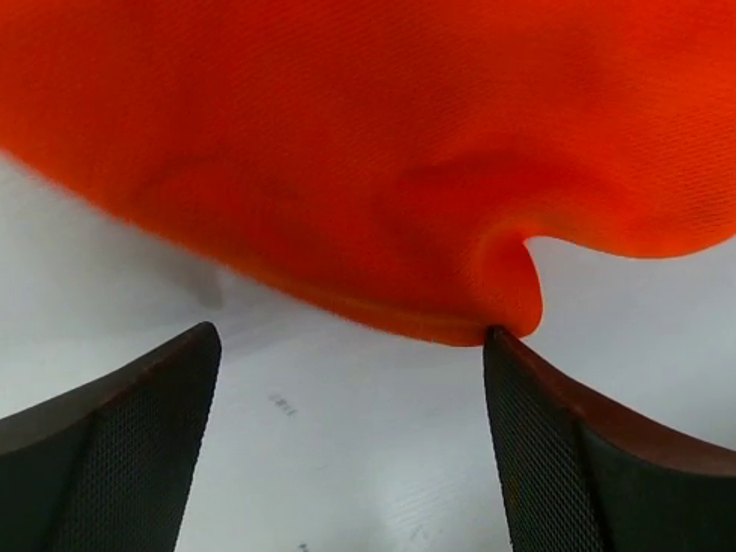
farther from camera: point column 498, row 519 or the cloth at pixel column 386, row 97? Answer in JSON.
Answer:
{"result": "point column 498, row 519"}
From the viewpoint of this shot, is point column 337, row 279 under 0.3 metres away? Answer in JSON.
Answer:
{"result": true}
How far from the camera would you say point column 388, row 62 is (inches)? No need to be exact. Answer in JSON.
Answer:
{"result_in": 5}
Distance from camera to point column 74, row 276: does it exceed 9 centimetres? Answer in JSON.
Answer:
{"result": true}
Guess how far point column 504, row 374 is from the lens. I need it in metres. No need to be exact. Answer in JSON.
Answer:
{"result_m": 0.12}
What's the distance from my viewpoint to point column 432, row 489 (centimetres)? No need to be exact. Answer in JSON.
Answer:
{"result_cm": 23}
